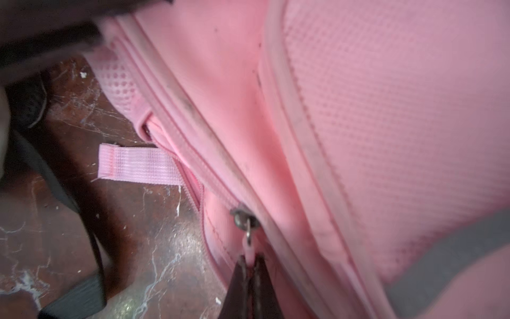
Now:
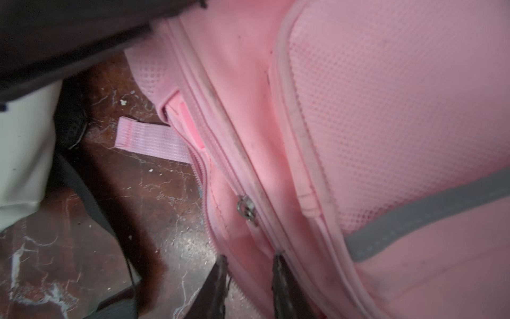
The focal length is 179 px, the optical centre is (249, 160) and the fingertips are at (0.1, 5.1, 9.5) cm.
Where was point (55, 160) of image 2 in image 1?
[14, 140]
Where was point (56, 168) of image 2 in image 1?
[16, 149]
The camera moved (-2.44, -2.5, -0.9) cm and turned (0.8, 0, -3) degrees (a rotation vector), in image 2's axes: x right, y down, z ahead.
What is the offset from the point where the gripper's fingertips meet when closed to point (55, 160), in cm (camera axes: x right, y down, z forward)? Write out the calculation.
In image 1: (14, 140)
Lens distortion: small
Corrected for the turn = (14, 140) rotated by (-0.8, 0, 3) degrees = (16, 130)
Parallax in x = 16 - 55 = -39 px
Pixels from centre = 16 - 249 = -233 px
Depth = (focal length · move right - pixels from centre · move ahead) / parallax = (179 · (-2.44) - (-233) · (-0.9)) / (-39) = (-436.76 - 209.7) / (-39) = -646.46 / (-39) = 16.6 cm
Right of the camera = (x - centre x) · depth / focal length = (55 - 249) · 16.6 / 179 = -18.0 cm
Down from the camera = (y - centre y) · depth / focal length = (160 - 160) · 16.6 / 179 = 0.0 cm
Offset = (right, down, depth) - fingertips = (-18.0, 0.0, 16.6) - (0.1, 5.1, 9.5) = (-18.1, -5.1, 7.1) cm
Between the fingers? no
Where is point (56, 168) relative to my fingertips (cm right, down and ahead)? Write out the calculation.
In image 1: (16, 149)
Lens distortion: small
Corrected for the turn = (16, 149) rotated by (-0.8, 0, 3) degrees = (17, 139)
Parallax in x = 17 - 56 = -39 px
Pixels from centre = 17 - 249 = -232 px
Depth = (focal length · move right - pixels from centre · move ahead) / parallax = (179 · (-2.44) - (-232) · (-0.9)) / (-39) = (-436.76 - 208.8) / (-39) = -645.56 / (-39) = 16.6 cm
Right of the camera = (x - centre x) · depth / focal length = (56 - 249) · 16.6 / 179 = -17.9 cm
Down from the camera = (y - centre y) · depth / focal length = (168 - 160) · 16.6 / 179 = 0.7 cm
Offset = (right, down, depth) - fingertips = (-17.9, 0.7, 16.6) - (0.1, 5.1, 9.5) = (-18.0, -4.4, 7.1) cm
Between the fingers? no
